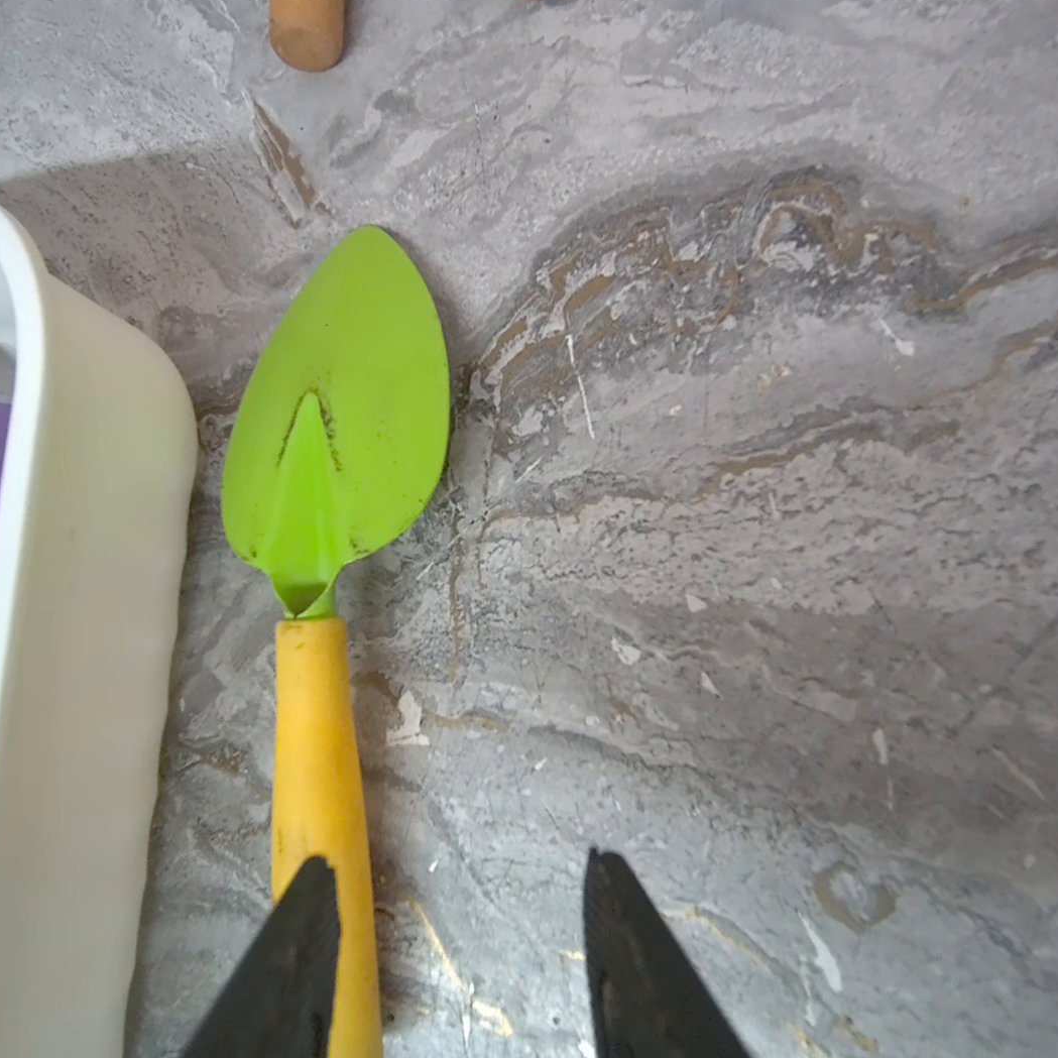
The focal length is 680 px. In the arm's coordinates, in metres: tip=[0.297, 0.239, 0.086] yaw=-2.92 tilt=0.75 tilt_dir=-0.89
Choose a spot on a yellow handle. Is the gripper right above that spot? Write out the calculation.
Yellow handle: at (319, 771)
Where the gripper would land: (588, 795)
Offset right in the picture ≈ -0.057 m
Offset up in the picture ≈ 0.006 m
Picture right, in the arm's axes = (cos(yaw), sin(yaw)) = (cos(-2.92), sin(-2.92)) = (-0.976, -0.220)
Picture up, in the arm's axes = (-sin(yaw), cos(yaw)) = (0.220, -0.976)
Move = offset right * picture right + offset up * picture up = -0.057 * (-0.976, -0.220) + 0.006 * (0.220, -0.976) = (0.057, 0.007) m
Target = tip + move = (0.297, 0.239) + (0.057, 0.007) = (0.354, 0.246) m
Distance to move = sqrt(0.057^2 + 0.007^2) = 0.057 m
Lined up (within 0.02 m)? 0.057 >= 0.02, so no
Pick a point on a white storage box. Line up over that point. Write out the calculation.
White storage box: at (63, 540)
Where the gripper would land: (588, 795)
Offset right in the picture ≈ -0.104 m
Offset up in the picture ≈ 0.053 m
Picture right, in the arm's axes = (cos(yaw), sin(yaw)) = (cos(-2.92), sin(-2.92)) = (-0.976, -0.220)
Picture up, in the arm's axes = (-sin(yaw), cos(yaw)) = (0.220, -0.976)
Move = offset right * picture right + offset up * picture up = -0.104 * (-0.976, -0.220) + 0.053 * (0.220, -0.976) = (0.113, -0.029) m
Target = tip + move = (0.297, 0.239) + (0.113, -0.029) = (0.410, 0.210) m
Distance to move = sqrt(0.113^2 + (-0.029)^2) = 0.117 m
Lined up before the move (within 0.02 m)? 0.117 >= 0.02, so no
